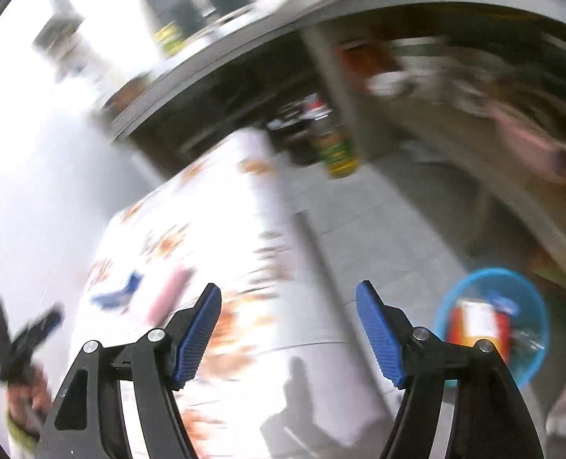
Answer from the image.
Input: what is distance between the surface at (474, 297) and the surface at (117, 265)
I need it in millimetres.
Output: 794 mm
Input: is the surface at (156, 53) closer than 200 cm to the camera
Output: yes
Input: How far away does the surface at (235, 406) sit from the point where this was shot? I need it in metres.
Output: 0.164 m
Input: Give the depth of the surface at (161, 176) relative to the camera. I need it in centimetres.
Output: 113.7 cm
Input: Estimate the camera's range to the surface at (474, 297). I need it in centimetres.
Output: 35.8 cm
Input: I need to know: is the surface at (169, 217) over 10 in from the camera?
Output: yes
